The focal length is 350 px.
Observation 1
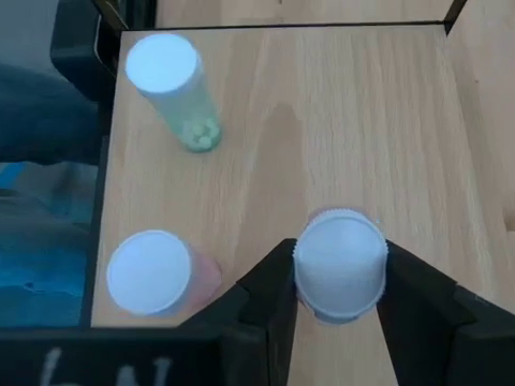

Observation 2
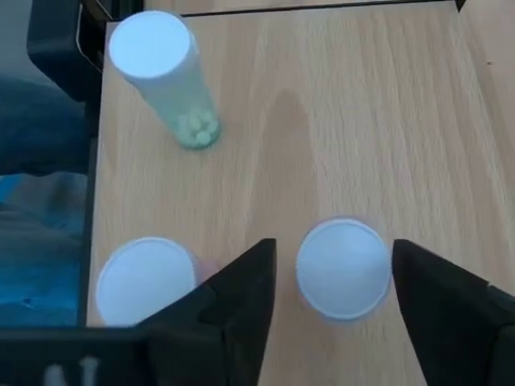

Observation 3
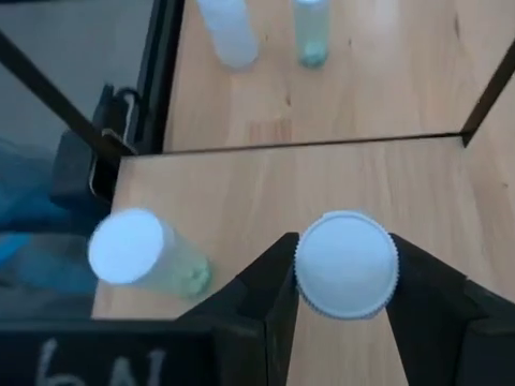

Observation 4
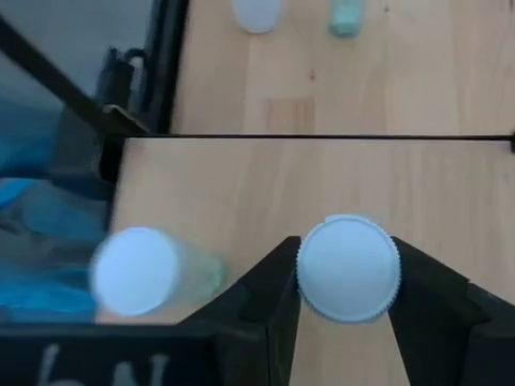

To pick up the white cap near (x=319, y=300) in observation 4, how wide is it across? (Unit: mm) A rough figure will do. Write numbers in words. twenty-six millimetres
